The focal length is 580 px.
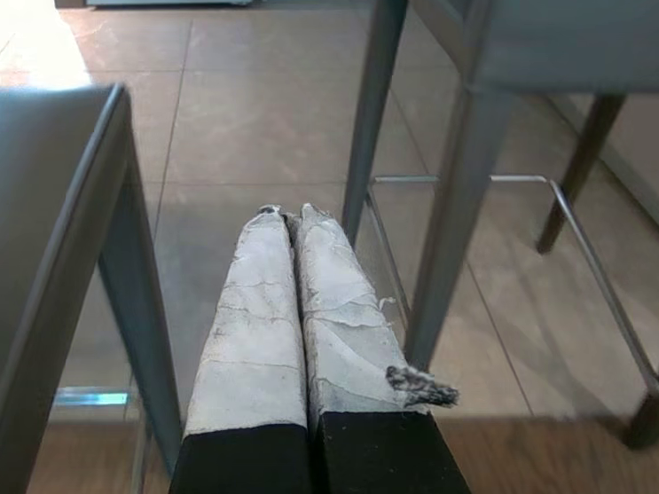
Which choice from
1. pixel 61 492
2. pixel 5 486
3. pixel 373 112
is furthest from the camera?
pixel 373 112

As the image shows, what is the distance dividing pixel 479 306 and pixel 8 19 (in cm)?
195.1

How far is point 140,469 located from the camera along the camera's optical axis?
0.777 metres

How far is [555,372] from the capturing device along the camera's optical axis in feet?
3.275

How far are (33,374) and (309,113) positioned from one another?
4.703ft

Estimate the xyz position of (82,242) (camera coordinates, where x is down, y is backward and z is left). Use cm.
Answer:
(-0.3, -28.4, 12.9)

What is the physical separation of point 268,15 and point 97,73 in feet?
2.285

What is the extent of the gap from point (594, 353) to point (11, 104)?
982mm

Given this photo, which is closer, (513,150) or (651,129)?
(651,129)

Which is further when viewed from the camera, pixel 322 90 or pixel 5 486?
pixel 322 90

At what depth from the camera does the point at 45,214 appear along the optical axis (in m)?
0.271

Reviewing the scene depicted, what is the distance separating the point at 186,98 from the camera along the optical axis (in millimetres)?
1611

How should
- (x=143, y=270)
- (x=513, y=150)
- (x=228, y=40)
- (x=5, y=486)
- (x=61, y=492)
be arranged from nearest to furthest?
1. (x=5, y=486)
2. (x=143, y=270)
3. (x=61, y=492)
4. (x=513, y=150)
5. (x=228, y=40)

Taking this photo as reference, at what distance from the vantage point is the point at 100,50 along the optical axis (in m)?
1.812

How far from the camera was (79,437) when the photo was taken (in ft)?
2.625

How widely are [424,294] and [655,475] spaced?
49.0cm

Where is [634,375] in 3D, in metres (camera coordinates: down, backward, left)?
(0.209, -1.011, -0.485)

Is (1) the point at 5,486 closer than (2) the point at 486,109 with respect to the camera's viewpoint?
Yes

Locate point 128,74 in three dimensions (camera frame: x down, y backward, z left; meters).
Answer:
(-0.536, -1.700, 0.621)

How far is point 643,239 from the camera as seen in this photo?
1285 millimetres

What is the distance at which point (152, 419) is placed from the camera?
637 mm

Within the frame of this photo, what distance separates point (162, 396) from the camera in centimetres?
60.7

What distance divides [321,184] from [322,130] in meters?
0.247
